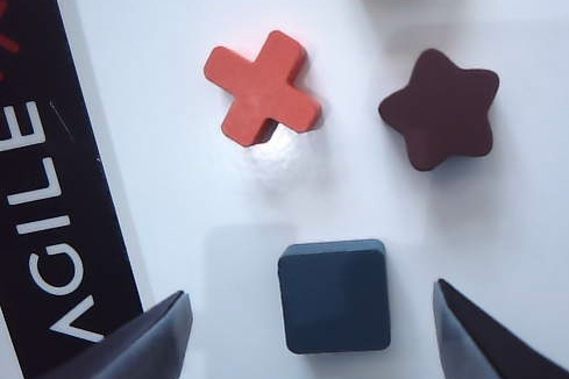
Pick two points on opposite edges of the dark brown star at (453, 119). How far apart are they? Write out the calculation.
Real size ≈ 3.2 cm
Edges: (389, 95), (491, 134)
Size in the image = sqrt((491 - 389)^2 + (134 - 95)^2) = 109 px
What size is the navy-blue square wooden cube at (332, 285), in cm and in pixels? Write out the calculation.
Real size ≈ 3.5 cm
Edges: (330, 242), (337, 351)
Size in the image = sqrt((337 - 330)^2 + (351 - 242)^2) = 109 px
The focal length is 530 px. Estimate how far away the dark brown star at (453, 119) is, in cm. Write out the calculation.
Distance from the camera = focal length * real size / size in the image = 530 * 3.2 / 109 = 15.6 cm
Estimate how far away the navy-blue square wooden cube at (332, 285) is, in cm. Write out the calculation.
Distance from the camera = focal length * real size / size in the image = 530 * 3.5 / 109 = 17.0 cm
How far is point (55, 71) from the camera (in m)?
0.211
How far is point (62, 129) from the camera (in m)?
0.216
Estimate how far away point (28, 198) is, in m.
0.224
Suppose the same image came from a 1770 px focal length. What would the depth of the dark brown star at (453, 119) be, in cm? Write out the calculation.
Distance from the camera = focal length * real size / size in the image = 1770 * 3.2 / 109 = 52.0 cm
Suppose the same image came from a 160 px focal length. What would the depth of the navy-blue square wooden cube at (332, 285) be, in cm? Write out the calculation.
Distance from the camera = focal length * real size / size in the image = 160 * 3.5 / 109 = 5.1 cm
